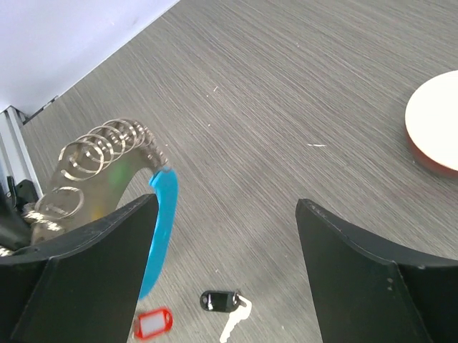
Prompt: How long would the black-tagged key at (213, 300) be if I held it up to a ruler?
Response: 4.7 centimeters

Prompt: Any idea how wide the black-tagged key at (213, 300) is?
Response: 2.2 centimeters

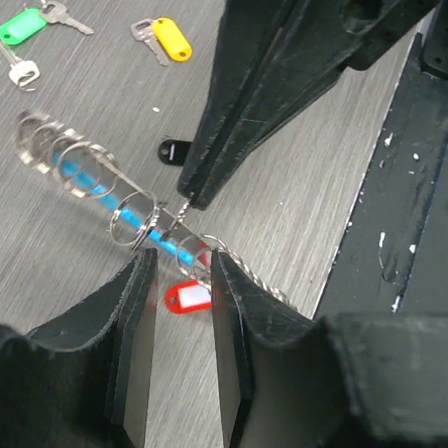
Prompt: How long would the green-tagged key at (27, 23) be if I held it up to a ruler?
Response: 4.3 centimeters

